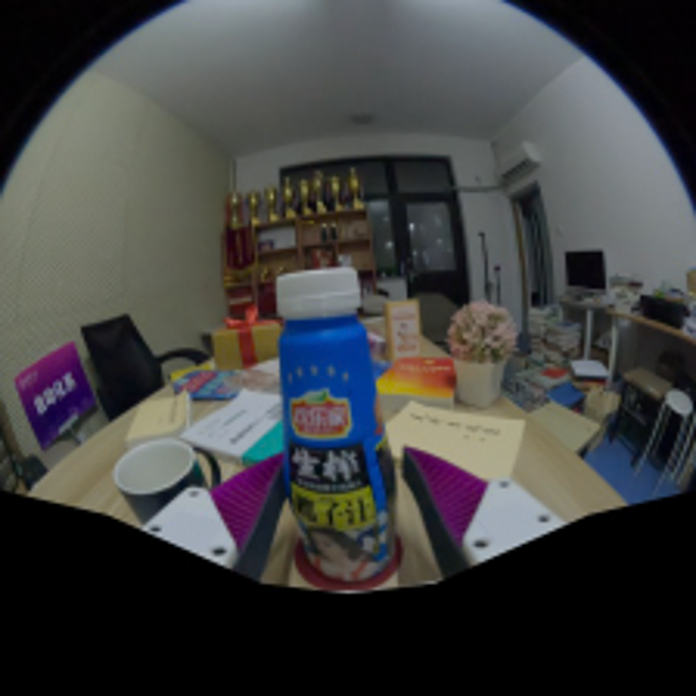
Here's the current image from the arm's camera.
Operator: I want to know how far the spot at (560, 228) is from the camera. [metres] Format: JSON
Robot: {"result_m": 1.98}
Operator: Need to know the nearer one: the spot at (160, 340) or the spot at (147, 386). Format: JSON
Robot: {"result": "spot at (147, 386)"}
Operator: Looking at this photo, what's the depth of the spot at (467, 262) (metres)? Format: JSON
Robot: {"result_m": 2.97}
